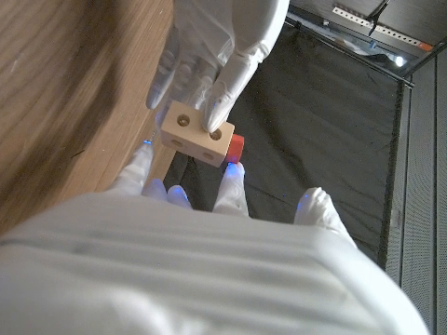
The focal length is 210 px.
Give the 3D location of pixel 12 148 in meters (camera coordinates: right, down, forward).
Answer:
(-0.169, -0.014, 0.154)

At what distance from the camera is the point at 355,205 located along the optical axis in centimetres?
79.8

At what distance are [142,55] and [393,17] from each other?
7.296ft

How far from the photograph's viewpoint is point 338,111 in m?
0.927

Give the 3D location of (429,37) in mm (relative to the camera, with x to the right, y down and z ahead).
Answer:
(1599, -933, 1766)

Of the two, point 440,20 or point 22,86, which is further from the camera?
point 440,20

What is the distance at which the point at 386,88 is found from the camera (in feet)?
3.337

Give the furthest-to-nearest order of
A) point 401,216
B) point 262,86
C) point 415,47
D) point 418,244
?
point 415,47 → point 401,216 → point 418,244 → point 262,86

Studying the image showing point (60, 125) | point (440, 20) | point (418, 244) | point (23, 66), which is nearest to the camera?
point (23, 66)

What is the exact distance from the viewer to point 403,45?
1.878m

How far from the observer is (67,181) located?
229 millimetres

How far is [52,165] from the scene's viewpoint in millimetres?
200

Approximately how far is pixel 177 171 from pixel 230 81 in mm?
552

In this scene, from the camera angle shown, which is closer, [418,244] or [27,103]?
[27,103]

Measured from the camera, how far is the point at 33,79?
0.509ft

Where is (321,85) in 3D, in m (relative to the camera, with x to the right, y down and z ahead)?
(0.429, -0.335, 0.958)

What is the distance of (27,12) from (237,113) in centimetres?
73.1

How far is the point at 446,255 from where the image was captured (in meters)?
1.162

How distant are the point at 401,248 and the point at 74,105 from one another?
5.721 ft

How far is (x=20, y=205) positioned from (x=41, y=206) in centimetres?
2.6

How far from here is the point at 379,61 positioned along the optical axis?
2.048 metres

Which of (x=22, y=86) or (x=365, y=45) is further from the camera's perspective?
(x=365, y=45)

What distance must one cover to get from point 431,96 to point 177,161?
2.044 meters
